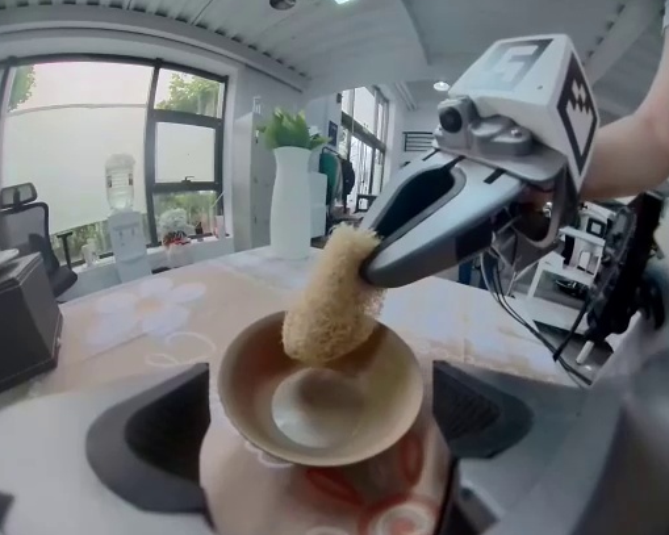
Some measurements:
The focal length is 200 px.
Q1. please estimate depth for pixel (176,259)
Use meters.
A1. 1.688 m.

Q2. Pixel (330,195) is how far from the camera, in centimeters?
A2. 331.1 cm.

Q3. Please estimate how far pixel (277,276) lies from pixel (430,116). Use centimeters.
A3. 859.6 cm.

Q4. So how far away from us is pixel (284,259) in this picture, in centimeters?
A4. 42.6 cm.

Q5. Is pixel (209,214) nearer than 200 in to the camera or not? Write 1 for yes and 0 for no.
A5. 1

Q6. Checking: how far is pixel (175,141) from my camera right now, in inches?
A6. 65.9 in.

